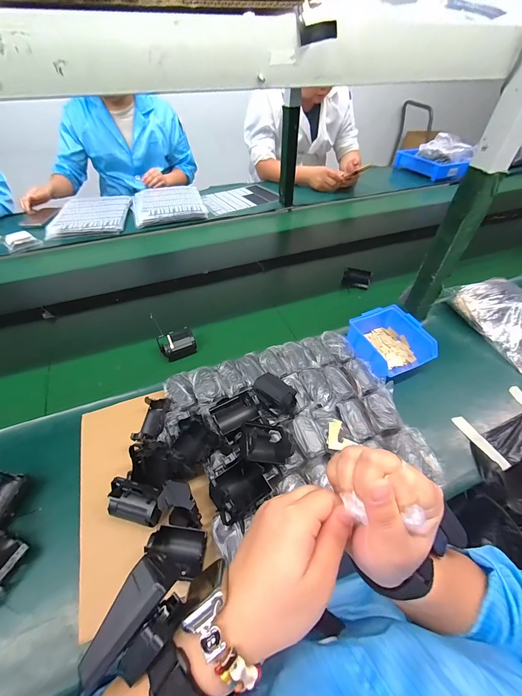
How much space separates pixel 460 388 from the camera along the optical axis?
589mm

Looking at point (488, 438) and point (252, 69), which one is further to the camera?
point (488, 438)

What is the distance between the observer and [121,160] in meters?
1.294

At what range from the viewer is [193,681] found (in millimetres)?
172

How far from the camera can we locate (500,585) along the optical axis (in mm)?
245

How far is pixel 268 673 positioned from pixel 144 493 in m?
0.231

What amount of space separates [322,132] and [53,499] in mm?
1663

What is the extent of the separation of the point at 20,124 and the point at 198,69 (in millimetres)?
1707

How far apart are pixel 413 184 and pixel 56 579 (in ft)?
6.204

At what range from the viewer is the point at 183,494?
360mm

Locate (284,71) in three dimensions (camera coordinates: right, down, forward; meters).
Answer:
(0.024, -0.283, 0.298)

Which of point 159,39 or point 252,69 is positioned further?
point 252,69

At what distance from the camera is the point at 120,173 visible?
4.363ft

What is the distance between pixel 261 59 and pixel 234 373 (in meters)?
0.401

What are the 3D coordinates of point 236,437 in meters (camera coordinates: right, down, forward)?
(-0.035, 0.127, 0.411)

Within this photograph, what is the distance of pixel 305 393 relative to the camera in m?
0.493

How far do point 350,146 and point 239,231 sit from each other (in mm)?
822

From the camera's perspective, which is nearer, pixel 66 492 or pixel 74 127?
pixel 66 492

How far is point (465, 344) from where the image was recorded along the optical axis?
0.684 m

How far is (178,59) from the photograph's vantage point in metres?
0.262

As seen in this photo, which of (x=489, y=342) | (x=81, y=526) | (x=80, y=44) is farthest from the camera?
(x=489, y=342)

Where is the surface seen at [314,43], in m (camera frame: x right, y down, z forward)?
(0.054, -0.303, 0.289)

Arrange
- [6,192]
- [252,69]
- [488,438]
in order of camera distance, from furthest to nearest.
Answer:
[6,192] → [488,438] → [252,69]
